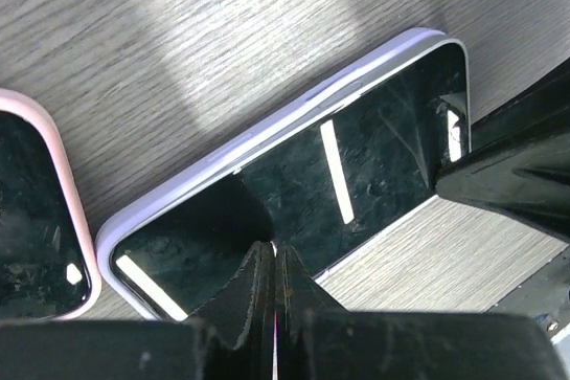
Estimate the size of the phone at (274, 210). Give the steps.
True span ≈ 14.9 cm
Opposite edges: (130, 302), (467, 88)
Apparent span = sqrt((467 - 130)^2 + (302 - 88)^2) = 399 px
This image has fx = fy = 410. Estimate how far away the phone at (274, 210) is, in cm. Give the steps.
Depth = focal length * true span / apparent span = 410 * 14.9 / 399 = 15.3 cm
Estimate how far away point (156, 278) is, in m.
0.141
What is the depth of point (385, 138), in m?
0.155
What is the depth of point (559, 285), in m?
0.319
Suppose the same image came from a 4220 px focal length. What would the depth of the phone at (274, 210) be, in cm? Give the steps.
Depth = focal length * true span / apparent span = 4220 * 14.9 / 399 = 157.6 cm
